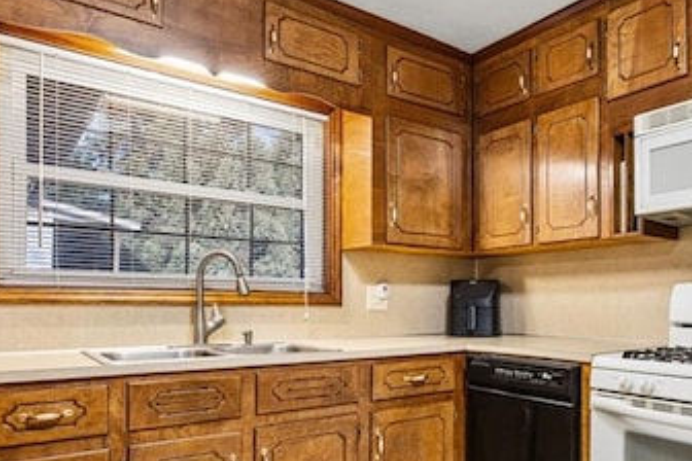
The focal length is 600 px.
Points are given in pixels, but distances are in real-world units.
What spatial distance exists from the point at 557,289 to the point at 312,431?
1538mm

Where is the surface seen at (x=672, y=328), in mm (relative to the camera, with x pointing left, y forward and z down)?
(-1338, 2227, 392)

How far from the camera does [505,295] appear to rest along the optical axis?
333 cm

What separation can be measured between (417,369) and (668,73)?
1.58 meters

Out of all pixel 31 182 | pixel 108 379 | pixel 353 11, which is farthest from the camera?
pixel 353 11

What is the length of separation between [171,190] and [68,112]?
0.44 m

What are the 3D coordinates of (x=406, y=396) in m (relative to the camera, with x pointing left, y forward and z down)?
(-0.26, 2.45, 0.70)

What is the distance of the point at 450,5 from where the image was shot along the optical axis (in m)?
2.84

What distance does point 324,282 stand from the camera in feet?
9.96

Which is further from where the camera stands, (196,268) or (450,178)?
(450,178)

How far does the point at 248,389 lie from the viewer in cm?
211

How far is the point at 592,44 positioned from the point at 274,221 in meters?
1.66

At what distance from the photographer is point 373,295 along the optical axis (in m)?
3.12

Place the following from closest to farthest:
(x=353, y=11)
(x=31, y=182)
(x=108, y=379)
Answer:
(x=108, y=379), (x=31, y=182), (x=353, y=11)

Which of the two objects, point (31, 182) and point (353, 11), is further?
point (353, 11)

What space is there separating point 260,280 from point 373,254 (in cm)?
62

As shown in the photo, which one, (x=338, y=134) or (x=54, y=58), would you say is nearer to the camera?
(x=54, y=58)

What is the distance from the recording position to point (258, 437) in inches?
83.2

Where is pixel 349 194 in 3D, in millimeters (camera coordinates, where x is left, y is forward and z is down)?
(-34, 3064, -168)

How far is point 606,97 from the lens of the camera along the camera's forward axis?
2.53 m

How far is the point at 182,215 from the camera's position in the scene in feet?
8.96

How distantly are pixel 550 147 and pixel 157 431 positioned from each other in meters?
2.05

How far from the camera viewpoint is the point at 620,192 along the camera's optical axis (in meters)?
2.43
